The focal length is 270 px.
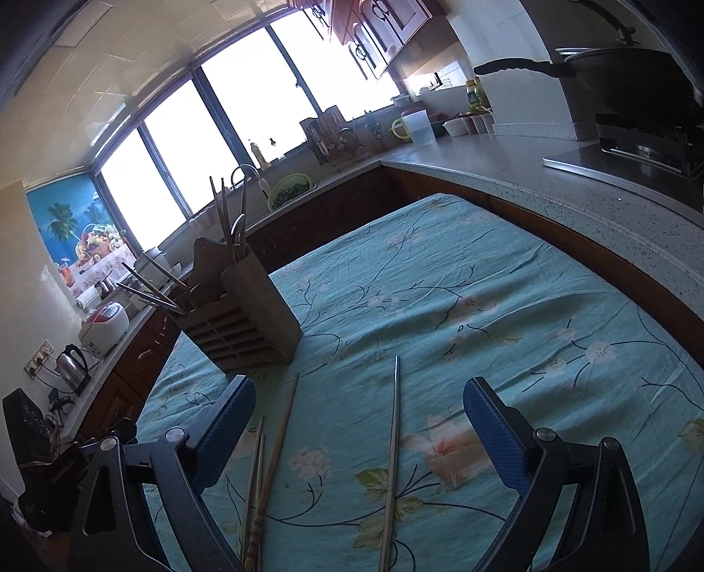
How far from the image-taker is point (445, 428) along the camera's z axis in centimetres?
17.1

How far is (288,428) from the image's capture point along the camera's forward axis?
238 mm

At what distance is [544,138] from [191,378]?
36.88 inches

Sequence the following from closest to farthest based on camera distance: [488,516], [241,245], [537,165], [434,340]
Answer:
[488,516], [434,340], [241,245], [537,165]

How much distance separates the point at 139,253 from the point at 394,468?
2.632 m

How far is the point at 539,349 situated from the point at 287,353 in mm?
273

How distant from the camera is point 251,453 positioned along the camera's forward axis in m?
0.227

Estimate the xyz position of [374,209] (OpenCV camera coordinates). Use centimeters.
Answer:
(8.8, -46.0, 129.8)

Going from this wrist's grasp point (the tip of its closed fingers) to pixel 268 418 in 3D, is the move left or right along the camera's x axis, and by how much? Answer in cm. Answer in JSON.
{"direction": "left", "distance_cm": 9.5}

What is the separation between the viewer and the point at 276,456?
20.9 cm

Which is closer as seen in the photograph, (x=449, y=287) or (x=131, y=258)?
(x=449, y=287)

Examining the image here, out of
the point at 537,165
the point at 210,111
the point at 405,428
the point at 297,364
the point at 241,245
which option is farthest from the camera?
the point at 210,111

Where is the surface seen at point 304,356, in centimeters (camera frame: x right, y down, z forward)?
(-6.4, 6.6, 31.9)

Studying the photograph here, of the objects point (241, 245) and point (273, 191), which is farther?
point (273, 191)

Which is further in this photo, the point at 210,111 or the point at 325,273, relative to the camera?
the point at 210,111

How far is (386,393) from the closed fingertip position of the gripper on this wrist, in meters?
0.107

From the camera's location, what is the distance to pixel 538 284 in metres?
0.229

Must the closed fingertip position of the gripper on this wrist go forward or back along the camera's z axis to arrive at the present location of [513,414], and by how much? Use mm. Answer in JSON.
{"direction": "back", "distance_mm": 52}

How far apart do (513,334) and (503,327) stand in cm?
1.2

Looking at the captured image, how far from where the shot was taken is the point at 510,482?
0.202 feet

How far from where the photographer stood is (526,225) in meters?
0.325

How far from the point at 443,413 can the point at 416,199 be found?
34.71 inches

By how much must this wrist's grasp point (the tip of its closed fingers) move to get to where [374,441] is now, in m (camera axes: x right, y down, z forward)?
(0.012, 0.072, 0.062)

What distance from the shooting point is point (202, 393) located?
349 millimetres

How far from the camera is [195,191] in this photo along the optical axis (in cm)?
173.7

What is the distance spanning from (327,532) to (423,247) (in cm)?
37.4

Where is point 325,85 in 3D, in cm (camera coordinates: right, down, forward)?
(-22.3, -154.9, 147.0)
